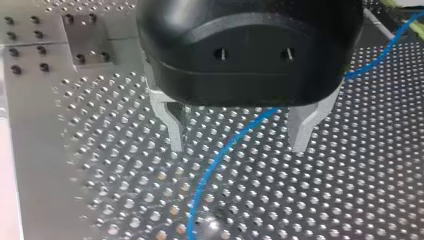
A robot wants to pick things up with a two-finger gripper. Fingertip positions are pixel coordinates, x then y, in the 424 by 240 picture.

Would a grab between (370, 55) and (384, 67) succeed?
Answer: Yes

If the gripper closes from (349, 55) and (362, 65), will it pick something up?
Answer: No

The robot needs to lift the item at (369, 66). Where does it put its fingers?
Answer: [[368, 59], [380, 69]]

